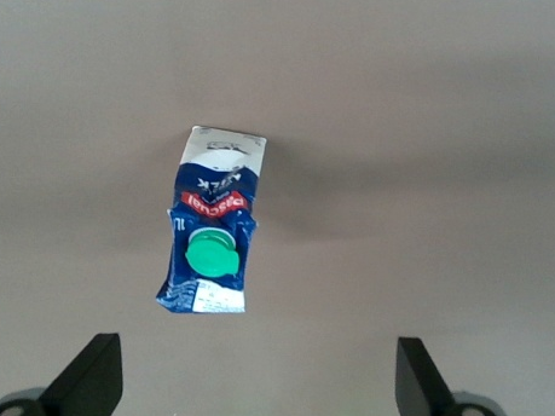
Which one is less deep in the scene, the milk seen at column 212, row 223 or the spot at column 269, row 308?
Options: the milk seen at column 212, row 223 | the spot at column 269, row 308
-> the milk seen at column 212, row 223
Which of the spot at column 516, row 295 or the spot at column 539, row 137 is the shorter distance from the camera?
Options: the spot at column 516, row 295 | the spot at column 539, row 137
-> the spot at column 539, row 137
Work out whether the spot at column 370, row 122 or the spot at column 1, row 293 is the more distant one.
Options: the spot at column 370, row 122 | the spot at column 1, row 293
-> the spot at column 1, row 293
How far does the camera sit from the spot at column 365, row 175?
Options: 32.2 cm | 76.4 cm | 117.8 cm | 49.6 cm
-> 49.6 cm
